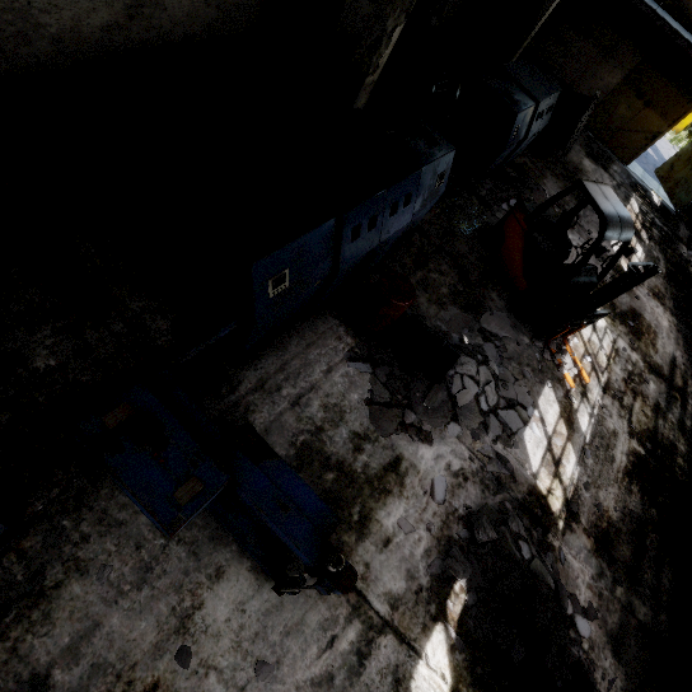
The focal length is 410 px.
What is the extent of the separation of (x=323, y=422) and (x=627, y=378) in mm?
7811

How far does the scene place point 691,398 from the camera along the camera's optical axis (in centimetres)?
1022

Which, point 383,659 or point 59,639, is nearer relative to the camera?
point 59,639

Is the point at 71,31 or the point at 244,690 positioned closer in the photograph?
the point at 244,690

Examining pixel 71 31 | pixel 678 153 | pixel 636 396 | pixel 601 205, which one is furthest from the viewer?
pixel 678 153

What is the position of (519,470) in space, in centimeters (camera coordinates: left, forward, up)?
(-287, 677, -204)

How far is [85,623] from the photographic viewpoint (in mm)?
3769

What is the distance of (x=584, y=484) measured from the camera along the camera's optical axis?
7.23 metres

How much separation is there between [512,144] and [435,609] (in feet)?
34.2

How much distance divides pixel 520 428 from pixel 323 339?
3882 millimetres

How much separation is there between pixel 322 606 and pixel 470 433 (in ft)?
11.2

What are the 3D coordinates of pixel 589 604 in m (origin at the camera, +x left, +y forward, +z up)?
(-3.62, 6.13, -3.83)

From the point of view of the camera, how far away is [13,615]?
360 cm

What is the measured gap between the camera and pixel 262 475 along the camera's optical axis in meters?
3.42

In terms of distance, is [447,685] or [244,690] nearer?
[244,690]

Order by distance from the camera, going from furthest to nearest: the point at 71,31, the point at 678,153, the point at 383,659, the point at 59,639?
the point at 678,153 → the point at 71,31 → the point at 383,659 → the point at 59,639

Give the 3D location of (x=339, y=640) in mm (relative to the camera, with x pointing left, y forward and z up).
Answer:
(75, 4553, -3219)

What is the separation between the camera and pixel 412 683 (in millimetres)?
4665

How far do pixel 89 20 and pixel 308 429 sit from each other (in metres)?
7.21

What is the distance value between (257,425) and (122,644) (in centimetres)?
241

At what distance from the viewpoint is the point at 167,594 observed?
4.10 m

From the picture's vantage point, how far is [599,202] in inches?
291

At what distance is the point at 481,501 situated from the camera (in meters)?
6.16
